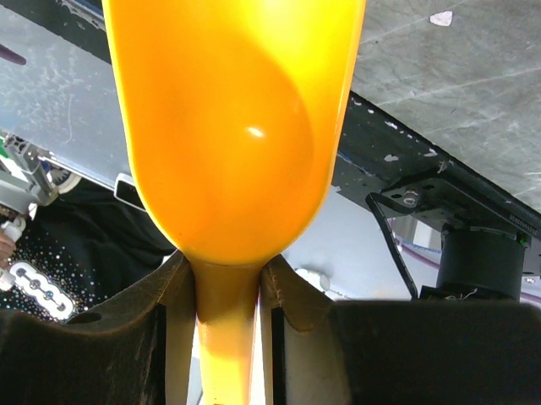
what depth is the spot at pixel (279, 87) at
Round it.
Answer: 4 inches.
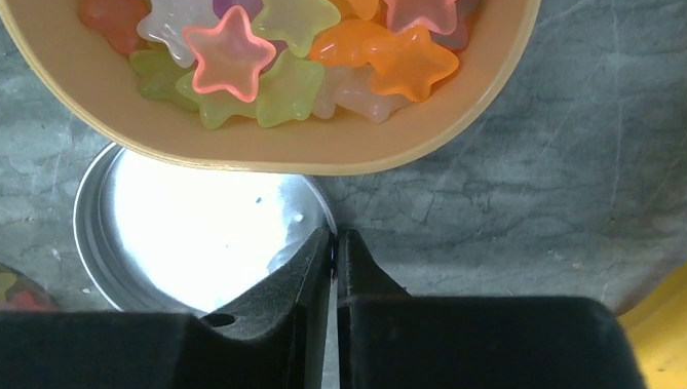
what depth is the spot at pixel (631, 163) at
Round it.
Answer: 5 inches.
